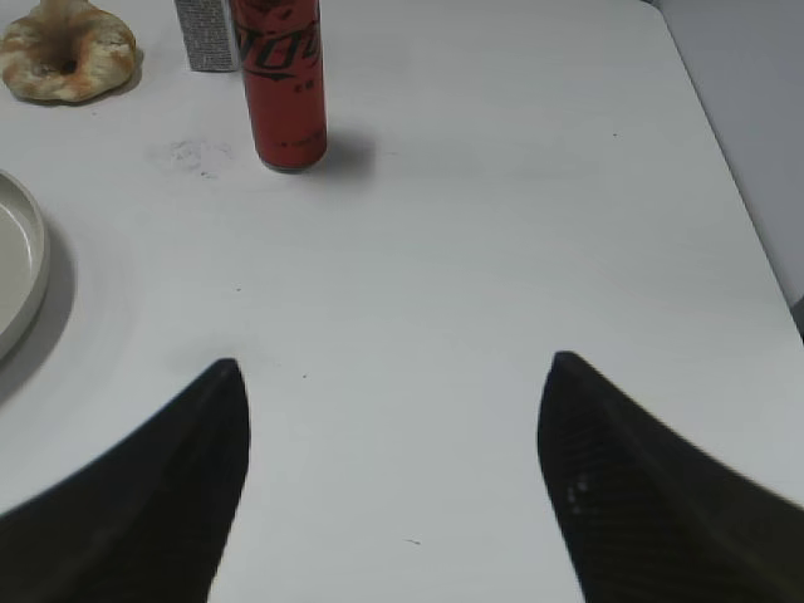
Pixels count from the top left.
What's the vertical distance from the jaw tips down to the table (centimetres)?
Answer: 21.8 cm
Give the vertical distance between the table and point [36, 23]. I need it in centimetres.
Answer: 4.4 cm
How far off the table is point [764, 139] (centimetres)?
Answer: 3.6 cm
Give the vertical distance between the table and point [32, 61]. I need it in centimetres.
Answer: 2.6 cm
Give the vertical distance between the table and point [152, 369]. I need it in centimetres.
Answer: 0.0 cm
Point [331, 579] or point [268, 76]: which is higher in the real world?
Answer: point [268, 76]
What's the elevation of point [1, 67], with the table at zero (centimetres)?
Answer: 2.5 cm
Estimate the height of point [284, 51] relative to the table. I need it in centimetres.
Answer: 10.0 cm
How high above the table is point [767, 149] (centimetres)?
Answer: 3.4 cm
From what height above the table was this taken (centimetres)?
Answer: 33.0 cm
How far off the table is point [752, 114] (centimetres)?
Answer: 3.6 cm
